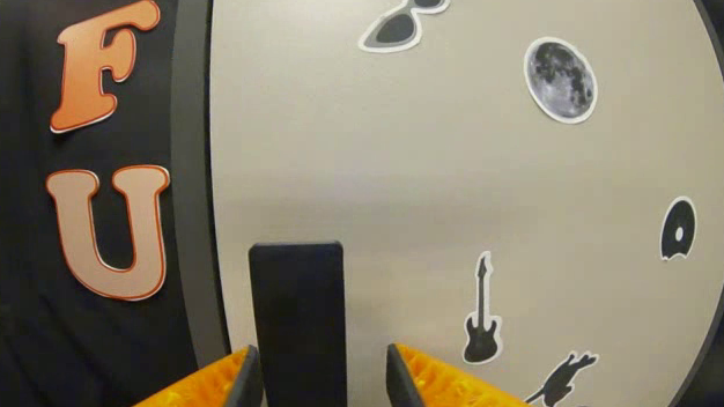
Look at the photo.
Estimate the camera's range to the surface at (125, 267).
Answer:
Roughly 625 millimeters.
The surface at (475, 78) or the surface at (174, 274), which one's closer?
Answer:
That would be the surface at (475, 78).
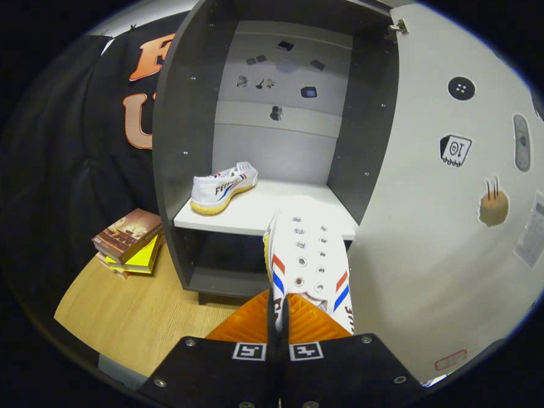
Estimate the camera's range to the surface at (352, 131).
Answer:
Roughly 421 millimeters.
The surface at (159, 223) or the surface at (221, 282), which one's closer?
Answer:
That would be the surface at (221, 282).
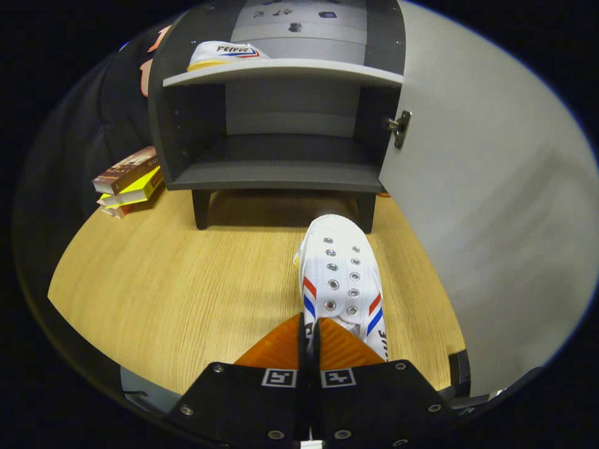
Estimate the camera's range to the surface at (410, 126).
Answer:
Roughly 193 millimeters.
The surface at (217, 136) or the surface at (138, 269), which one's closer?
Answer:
That would be the surface at (138, 269).
